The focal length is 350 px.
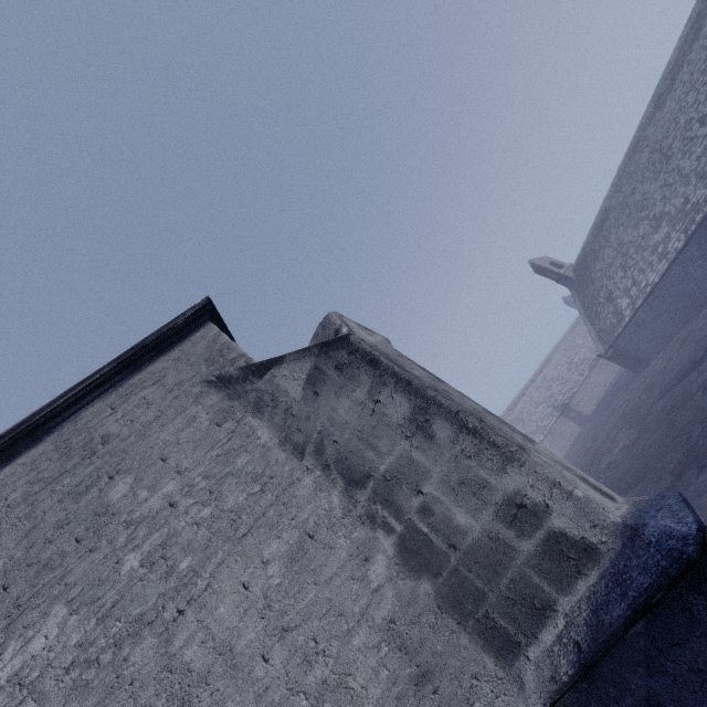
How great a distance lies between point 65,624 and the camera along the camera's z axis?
301 cm

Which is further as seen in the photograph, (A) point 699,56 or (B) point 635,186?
(B) point 635,186

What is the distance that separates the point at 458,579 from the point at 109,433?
3974 millimetres

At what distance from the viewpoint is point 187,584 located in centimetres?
307

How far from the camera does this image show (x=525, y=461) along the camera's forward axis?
245cm

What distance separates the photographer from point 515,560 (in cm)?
248

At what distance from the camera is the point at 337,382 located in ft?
11.0

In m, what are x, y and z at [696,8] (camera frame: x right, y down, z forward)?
(18.95, -19.07, 19.53)

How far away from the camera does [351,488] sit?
3.29 metres

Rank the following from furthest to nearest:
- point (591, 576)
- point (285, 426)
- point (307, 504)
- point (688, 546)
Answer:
point (285, 426) → point (307, 504) → point (591, 576) → point (688, 546)

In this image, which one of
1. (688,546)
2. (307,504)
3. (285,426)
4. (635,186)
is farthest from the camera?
(635,186)

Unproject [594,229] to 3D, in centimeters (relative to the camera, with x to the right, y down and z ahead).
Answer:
(2061, -1061, 3019)

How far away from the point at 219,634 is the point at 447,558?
1.93 meters

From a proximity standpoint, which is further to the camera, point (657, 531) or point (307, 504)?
point (307, 504)

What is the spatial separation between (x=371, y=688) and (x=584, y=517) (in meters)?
1.93

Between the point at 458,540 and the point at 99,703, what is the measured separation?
2.98 m

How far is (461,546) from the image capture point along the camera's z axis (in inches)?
106

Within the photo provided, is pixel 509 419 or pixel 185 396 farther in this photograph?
pixel 509 419

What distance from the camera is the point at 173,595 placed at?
3033 millimetres

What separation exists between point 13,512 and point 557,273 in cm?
4011

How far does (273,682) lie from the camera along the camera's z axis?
262cm

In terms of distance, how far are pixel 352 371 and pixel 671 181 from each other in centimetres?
2913

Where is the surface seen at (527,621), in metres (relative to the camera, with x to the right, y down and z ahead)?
(1.20, 1.85, 2.44)
